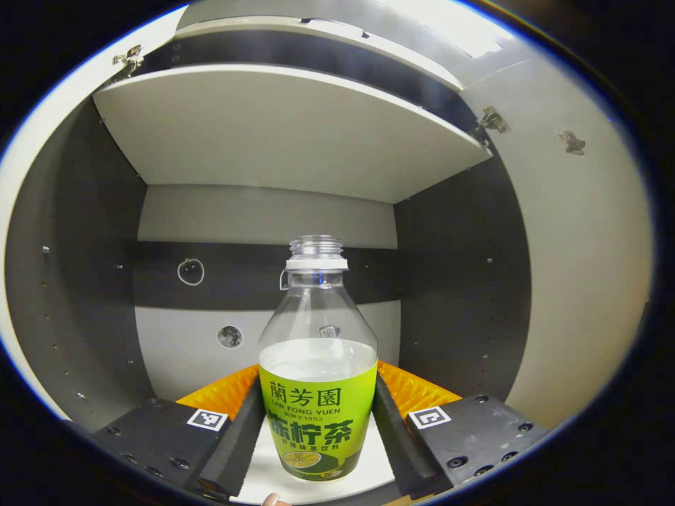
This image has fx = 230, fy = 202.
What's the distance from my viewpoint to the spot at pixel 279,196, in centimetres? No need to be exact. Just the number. 37
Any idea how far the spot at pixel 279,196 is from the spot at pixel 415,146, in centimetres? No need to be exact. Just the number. 24
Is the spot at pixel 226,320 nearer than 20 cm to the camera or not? no
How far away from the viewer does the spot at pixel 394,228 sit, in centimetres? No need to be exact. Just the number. 47
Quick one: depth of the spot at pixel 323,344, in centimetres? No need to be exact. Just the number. 9
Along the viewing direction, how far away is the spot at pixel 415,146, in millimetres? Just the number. 257
